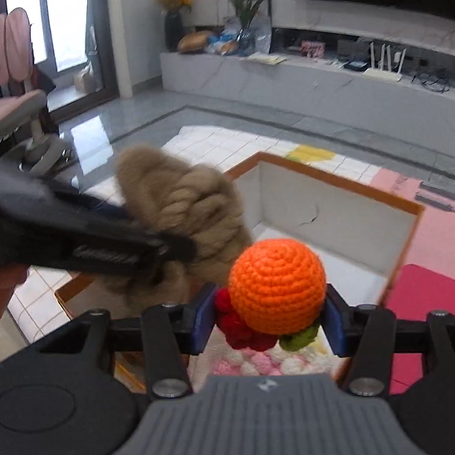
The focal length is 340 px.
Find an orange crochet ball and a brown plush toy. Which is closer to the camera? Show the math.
Orange crochet ball: pixel (278, 282), depth ≈ 11.2 cm
Brown plush toy: pixel (171, 195), depth ≈ 22.2 cm
Compare the depths: 11.2 < 22.2
Answer: orange crochet ball
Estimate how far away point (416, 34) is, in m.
1.519
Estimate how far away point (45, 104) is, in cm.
131.6
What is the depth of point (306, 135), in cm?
170.4
